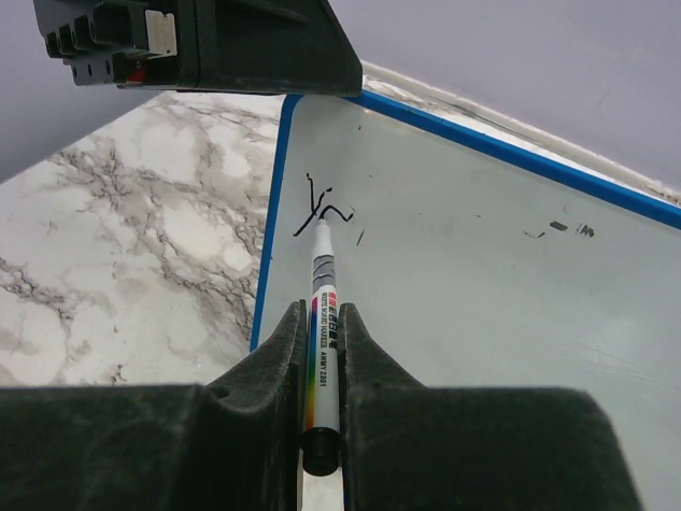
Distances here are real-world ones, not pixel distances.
For the log: distance between the point at [537, 369] and the point at [244, 198]?
12.7 inches
Between the point at [537, 369] and the point at [445, 65], how much farther out is the latter?
14.7 inches
please estimate depth for the point at [216, 184]
17.4 inches
Estimate depth: the point at [244, 198].
17.1 inches
what is distance of the point at [323, 231] to the camera
7.9 inches
Which is at a greater distance from the camera, the point at [273, 195] or the point at [315, 289]?
The point at [273, 195]
Work out how far the point at [273, 195] is from the point at [445, 65].
18.1 inches
